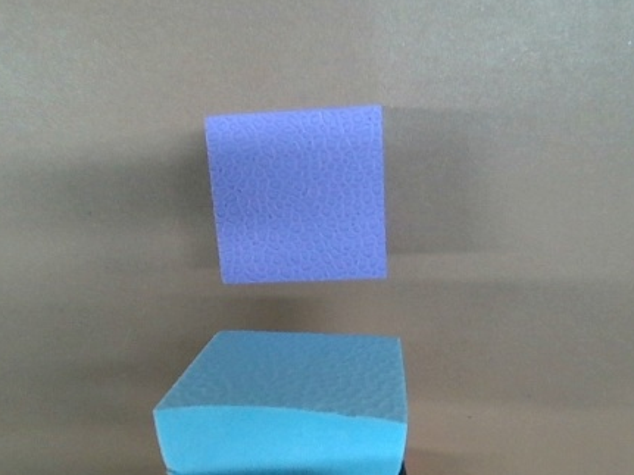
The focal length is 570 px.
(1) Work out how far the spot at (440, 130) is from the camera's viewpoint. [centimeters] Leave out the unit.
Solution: 24.5
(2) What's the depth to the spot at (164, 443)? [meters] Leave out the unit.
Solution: 0.129
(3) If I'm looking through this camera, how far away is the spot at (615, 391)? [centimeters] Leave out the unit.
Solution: 26.3
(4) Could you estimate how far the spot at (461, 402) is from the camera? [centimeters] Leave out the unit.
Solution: 27.2
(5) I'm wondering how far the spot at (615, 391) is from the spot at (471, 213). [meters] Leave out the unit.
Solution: 0.113
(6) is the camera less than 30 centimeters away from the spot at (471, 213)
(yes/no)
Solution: yes
